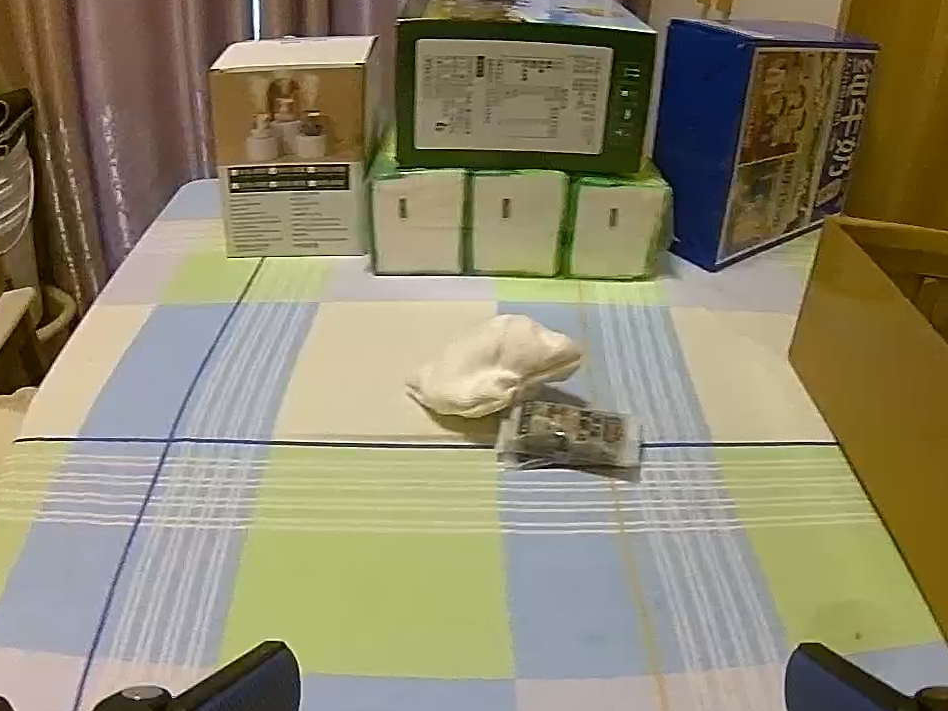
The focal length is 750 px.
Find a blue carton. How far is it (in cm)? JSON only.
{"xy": [761, 106], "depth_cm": 57.8}
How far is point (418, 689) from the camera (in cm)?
33.8
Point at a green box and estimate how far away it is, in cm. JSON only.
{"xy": [511, 74], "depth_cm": 51.3}
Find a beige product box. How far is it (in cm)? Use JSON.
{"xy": [300, 115], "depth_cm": 54.0}
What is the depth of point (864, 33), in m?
0.702
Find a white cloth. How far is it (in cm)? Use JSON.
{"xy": [483, 372], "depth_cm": 46.2}
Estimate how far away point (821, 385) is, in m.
0.523
